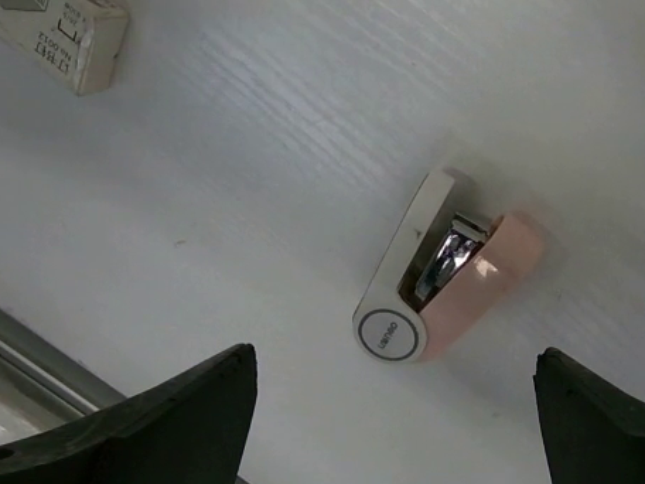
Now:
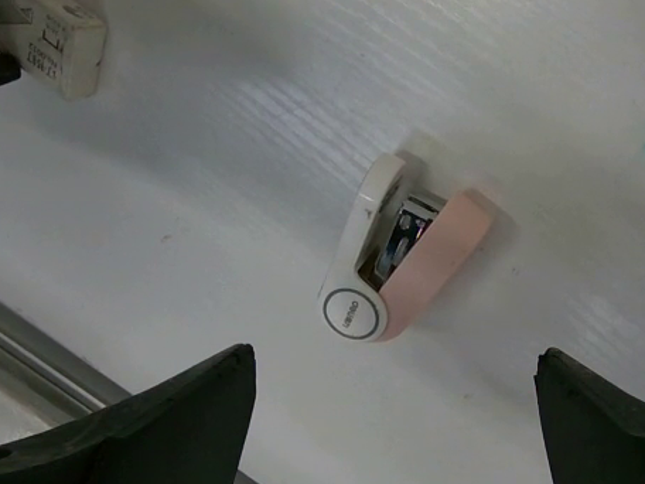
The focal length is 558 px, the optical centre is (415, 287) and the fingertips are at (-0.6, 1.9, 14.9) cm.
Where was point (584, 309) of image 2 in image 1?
[626, 336]
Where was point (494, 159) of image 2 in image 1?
[547, 181]
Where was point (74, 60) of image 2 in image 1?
[92, 52]
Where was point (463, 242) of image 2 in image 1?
[514, 267]
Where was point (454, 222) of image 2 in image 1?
[507, 247]
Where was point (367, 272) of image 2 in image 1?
[406, 292]
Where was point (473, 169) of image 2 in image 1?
[523, 190]
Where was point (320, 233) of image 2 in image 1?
[354, 247]
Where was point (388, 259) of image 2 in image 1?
[430, 280]
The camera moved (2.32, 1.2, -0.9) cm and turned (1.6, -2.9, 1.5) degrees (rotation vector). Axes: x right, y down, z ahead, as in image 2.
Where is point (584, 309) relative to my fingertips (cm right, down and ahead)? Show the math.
Same point in image 1: (626, 336)
Lens distortion: small
Without the rotation = (626, 336) rotated by (-1.6, 2.9, -1.5) degrees = (661, 347)
Parallax in x = 661 − 584 = 77 px
Pixels from centre = 661 − 415 = 246 px
Depth = (focal length × move right − pixels from centre × move ahead) / parallax = (558 × 2.32 − 246 × (-0.9)) / 77 = (1294.56 − (-221.4)) / 77 = 1515.96 / 77 = 19.7 cm
Right of the camera = (x − centre x) × depth / focal length = (584 − 415) × 19.7 / 558 = 6.0 cm
Down from the camera = (y − centre y) × depth / focal length = (309 − 287) × 19.7 / 558 = 0.8 cm
Offset = (right, down, depth) − fingertips = (6.0, 0.8, 19.7) − (-0.6, 1.9, 14.9) = (6.6, -1.1, 4.8) cm
Between the fingers? no
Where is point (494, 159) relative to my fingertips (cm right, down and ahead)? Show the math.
Same point in image 1: (547, 181)
Lens distortion: small
Without the rotation = (547, 181) rotated by (-1.6, 2.9, -1.5) degrees = (574, 192)
Parallax in x = 574 − 494 = 80 px
Pixels from centre = 574 − 415 = 159 px
Depth = (focal length × move right − pixels from centre × move ahead) / parallax = (558 × 2.32 − 159 × (-0.9)) / 80 = (1294.56 − (-143.1)) / 80 = 1437.66 / 80 = 18.0 cm
Right of the camera = (x − centre x) × depth / focal length = (494 − 415) × 18.0 / 558 = 2.5 cm
Down from the camera = (y − centre y) × depth / focal length = (159 − 287) × 18.0 / 558 = -4.1 cm
Offset = (right, down, depth) − fingertips = (2.5, -4.1, 18.0) − (-0.6, 1.9, 14.9) = (3.1, -6.0, 3.1) cm
Between the fingers? no
